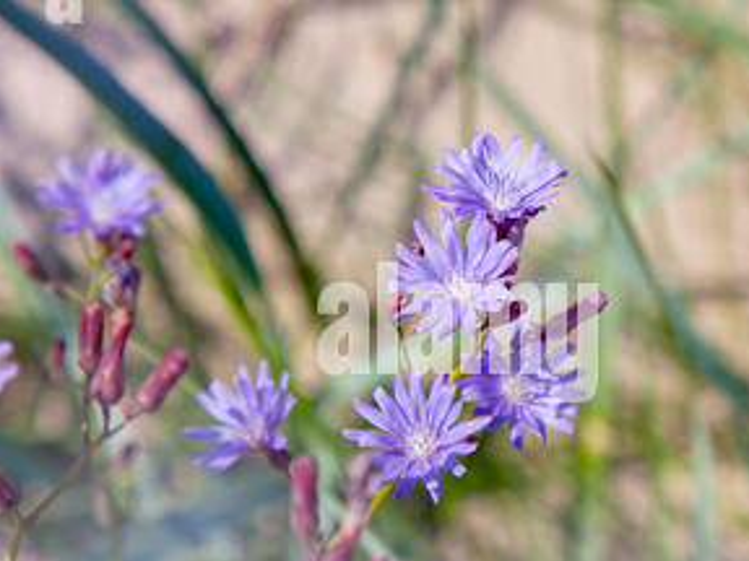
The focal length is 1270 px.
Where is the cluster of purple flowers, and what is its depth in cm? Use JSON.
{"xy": [472, 307], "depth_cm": 20.9}
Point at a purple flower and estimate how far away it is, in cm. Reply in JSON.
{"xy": [417, 435], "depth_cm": 21.4}
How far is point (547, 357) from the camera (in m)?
0.217
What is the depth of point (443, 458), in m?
0.209
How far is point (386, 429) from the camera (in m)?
0.213
